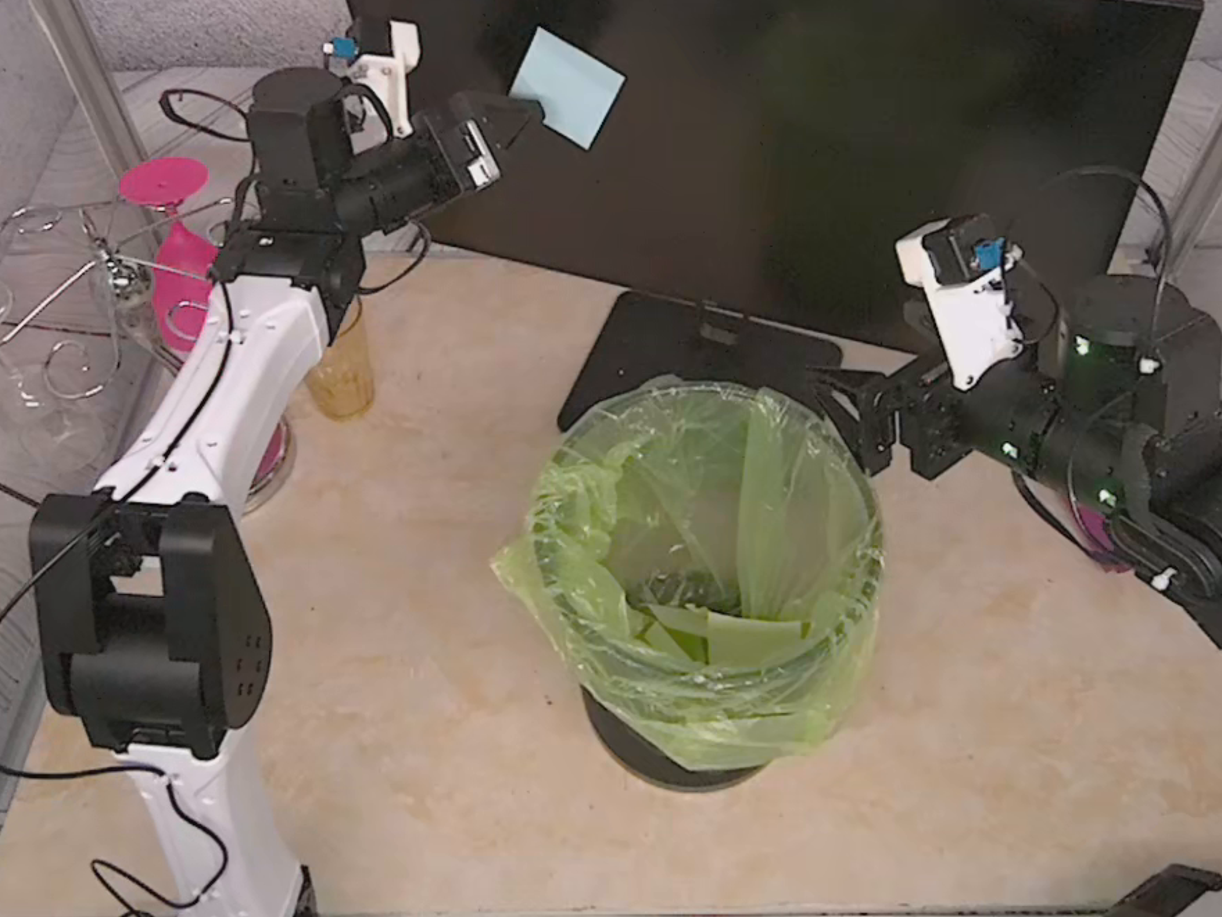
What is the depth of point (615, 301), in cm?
118.1
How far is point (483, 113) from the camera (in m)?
0.752
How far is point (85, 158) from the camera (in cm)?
109.3
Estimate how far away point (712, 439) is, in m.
0.804
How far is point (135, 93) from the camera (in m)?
1.104
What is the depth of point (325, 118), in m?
0.662
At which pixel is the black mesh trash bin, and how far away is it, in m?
(613, 751), 0.858 m
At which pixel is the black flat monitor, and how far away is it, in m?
(739, 146), 1.085 m
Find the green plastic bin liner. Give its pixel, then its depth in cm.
(702, 562), 87.6 cm
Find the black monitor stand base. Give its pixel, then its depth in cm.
(645, 337), 114.0 cm
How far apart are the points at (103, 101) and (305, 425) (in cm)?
39.1
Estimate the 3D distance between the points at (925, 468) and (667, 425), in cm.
22.6
